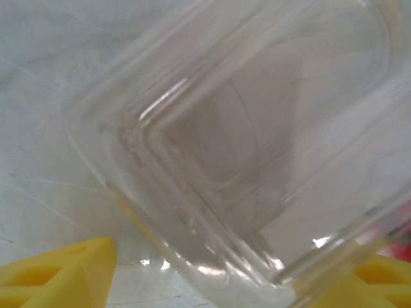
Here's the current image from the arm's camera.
[request] How much deeper does the point at <127, 266> sit in the image than the point at <61, 258>? Tell me briefly.
[reply] Approximately 26 mm.
[request] How much deeper does the point at <237, 220> sit in the image than the point at <377, 277>? Tell me briefly.
[reply] Approximately 28 mm.
[request] Estimate, in the real 3D scene, the distance from the point at <377, 72> to the point at <377, 277>. Answer in a sentence.
[reply] I'd say 71 mm.
[request] So how far away from us is the point at <361, 118> in this picture? Tell me briefly.
[reply] Depth: 95 mm.
[request] At what distance from the camera does the point at <160, 276> appear? Tell me briefly.
[reply] Maybe 100 mm.
